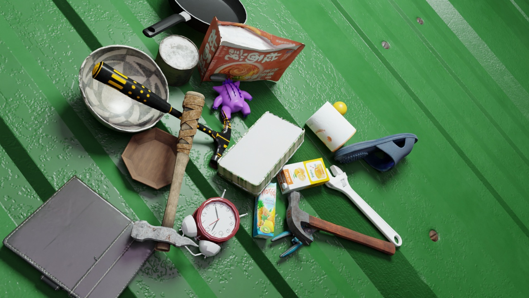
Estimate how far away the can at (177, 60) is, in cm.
86.7
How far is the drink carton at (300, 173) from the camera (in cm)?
90.4
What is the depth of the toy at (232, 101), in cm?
90.0
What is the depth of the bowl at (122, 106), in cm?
77.7
